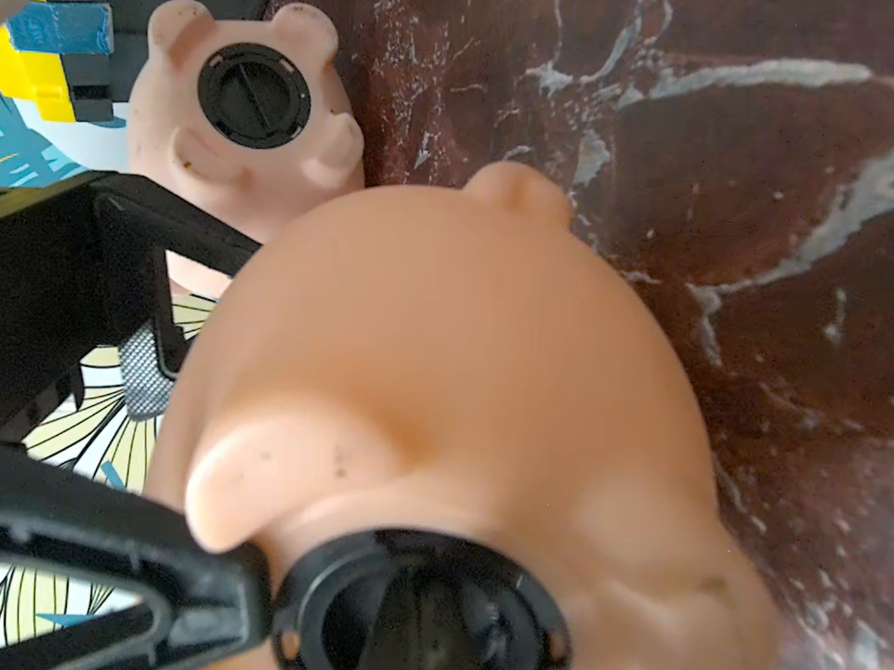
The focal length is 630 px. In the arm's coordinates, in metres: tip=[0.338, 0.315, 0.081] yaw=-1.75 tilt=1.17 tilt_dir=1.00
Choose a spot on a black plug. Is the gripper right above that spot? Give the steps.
Black plug: at (309, 633)
Spot straight below the gripper: (417, 611)
Gap right in the image ≈ 0.002 m
Gap up in the image ≈ 0.002 m
Image right, in the arm's axes = (cos(yaw), sin(yaw)) = (cos(-1.75), sin(-1.75)) = (-0.178, -0.984)
Image up, in the arm's axes = (-sin(yaw), cos(yaw)) = (0.984, -0.178)
Move = gap right * image right + gap up * image up = 0.002 * (-0.178, -0.984) + 0.002 * (0.984, -0.178) = (0.002, -0.002) m
New position = tip + move = (0.338, 0.315) + (0.002, -0.002) = (0.340, 0.313) m
Distance to move = sqrt(0.002^2 + (-0.002)^2) = 0.003 m
Lined up (within 0.02 m)? 0.003 < 0.02, so yes
